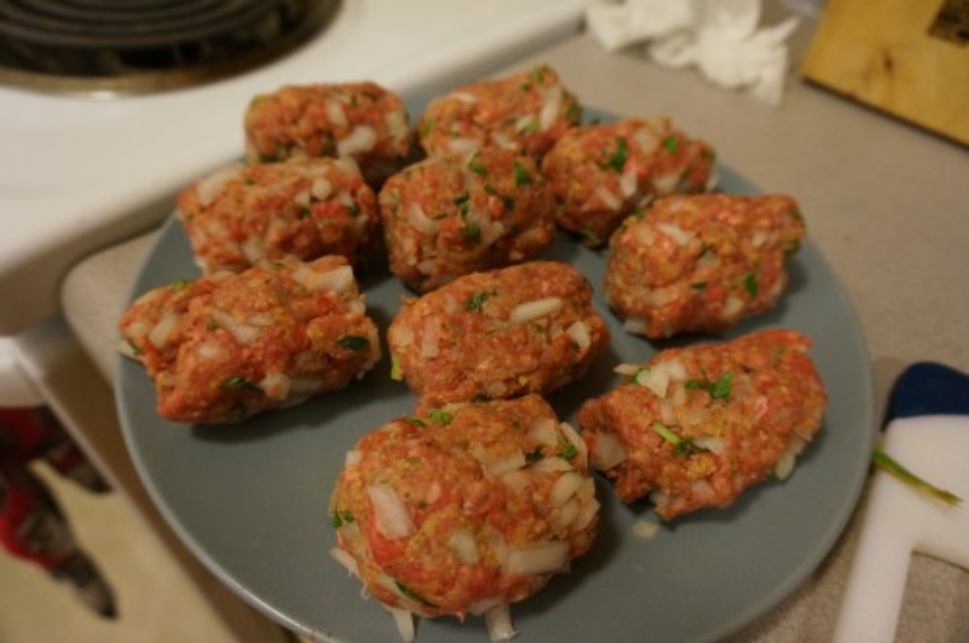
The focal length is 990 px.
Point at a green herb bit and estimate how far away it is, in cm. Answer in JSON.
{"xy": [911, 477], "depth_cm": 30.3}
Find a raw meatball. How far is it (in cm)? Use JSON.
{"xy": [464, 508], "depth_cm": 25.9}
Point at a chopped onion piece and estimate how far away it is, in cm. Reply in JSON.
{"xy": [539, 558], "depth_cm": 26.6}
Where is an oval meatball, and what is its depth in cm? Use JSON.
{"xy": [250, 339], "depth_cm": 29.9}
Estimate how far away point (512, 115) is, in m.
0.386
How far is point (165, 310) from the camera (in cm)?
30.4
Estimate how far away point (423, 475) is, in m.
0.260
